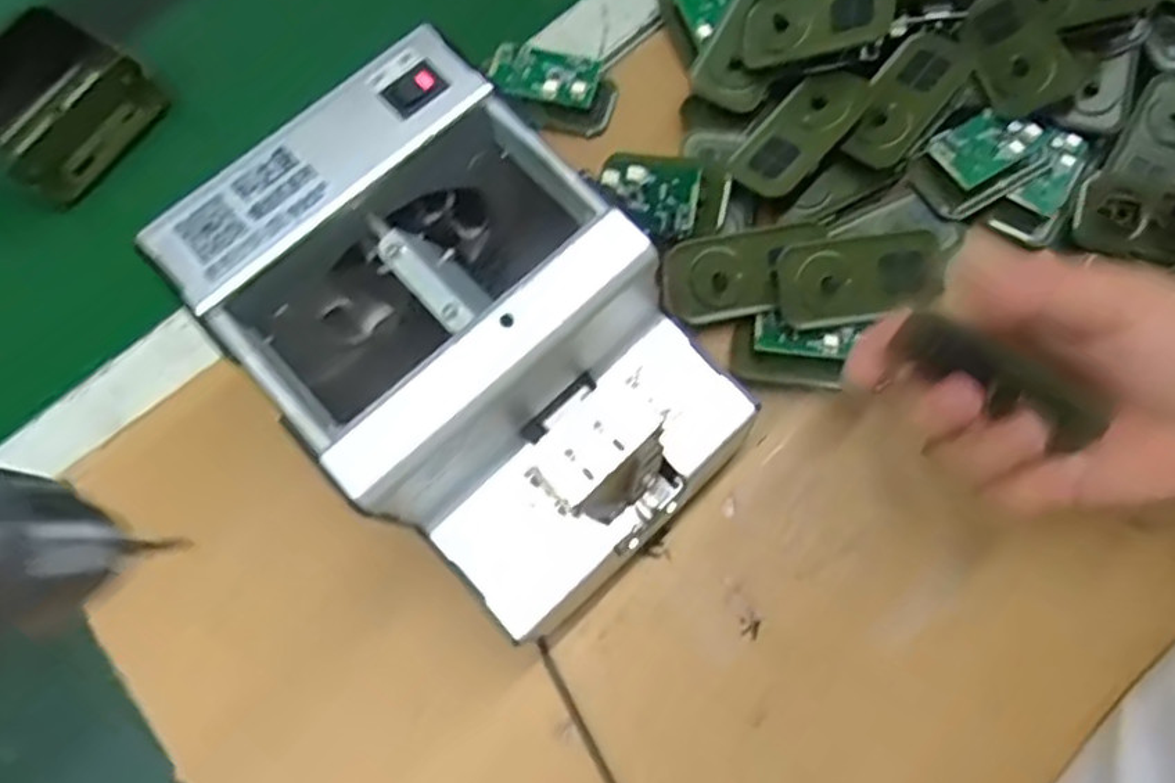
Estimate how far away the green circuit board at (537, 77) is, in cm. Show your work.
Edge pixels: (488, 64), (599, 89)
Physical size: about 6.2 cm
Apparent size = sqrt((599 - 488)^2 + (89 - 64)^2) = 114 px
Focal length: about 850 px
Distance from the camera = focal length * physical size / apparent size = 850 * 6.2 / 114 = 46.2 cm
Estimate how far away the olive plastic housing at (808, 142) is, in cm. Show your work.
Edge pixels: (854, 74), (747, 188)
Physical size: about 7.6 cm
Apparent size = sqrt((854 - 747)^2 + (188 - 74)^2) = 156 px
Distance from the camera = focal length * physical size / apparent size = 850 * 7.6 / 156 = 41.4 cm
